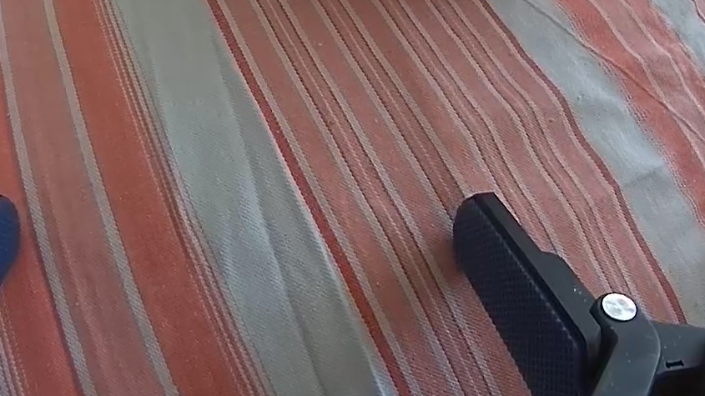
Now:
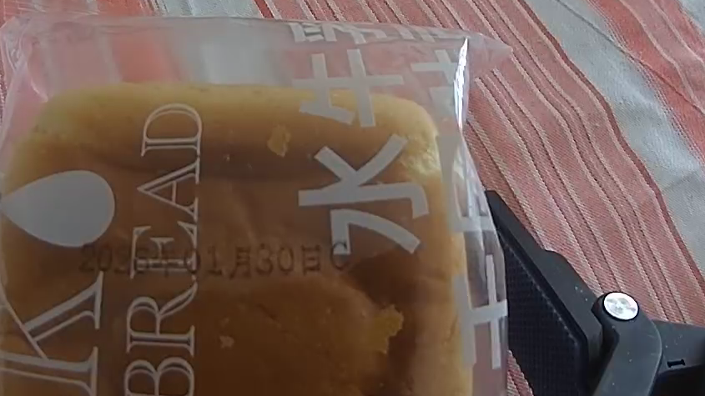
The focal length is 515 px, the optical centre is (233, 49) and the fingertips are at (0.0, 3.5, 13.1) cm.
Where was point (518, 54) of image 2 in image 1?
[471, 47]
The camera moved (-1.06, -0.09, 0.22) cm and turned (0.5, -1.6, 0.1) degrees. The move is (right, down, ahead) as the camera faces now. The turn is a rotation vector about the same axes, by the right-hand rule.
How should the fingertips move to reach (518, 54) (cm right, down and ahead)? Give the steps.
In image 1: (471, 47)
Lens distortion: too large to triangulate
Estimated depth ≈ 13.6 cm
Right of the camera ≈ 8.4 cm
Down from the camera ≈ 0.2 cm
From the fingertips = (right, down, depth) − fingertips = (8.4, 0.2, 13.6) − (0.0, 3.5, 13.1) = (8.4, -3.3, 0.5) cm
Is that point where the fingertips would close? no
